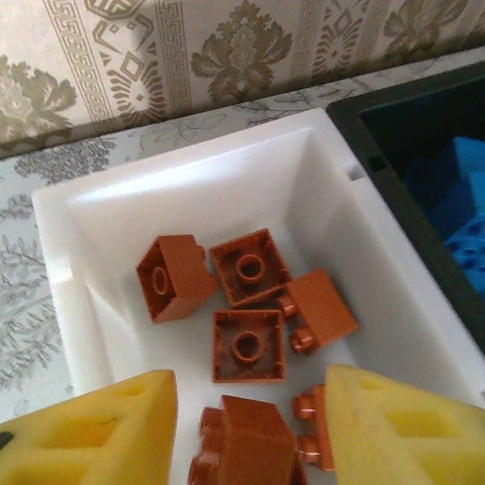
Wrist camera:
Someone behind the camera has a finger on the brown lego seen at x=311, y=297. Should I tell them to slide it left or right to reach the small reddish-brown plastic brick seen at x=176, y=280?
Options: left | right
left
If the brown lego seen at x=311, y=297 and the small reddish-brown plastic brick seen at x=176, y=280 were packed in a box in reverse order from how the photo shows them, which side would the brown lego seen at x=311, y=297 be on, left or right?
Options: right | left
left
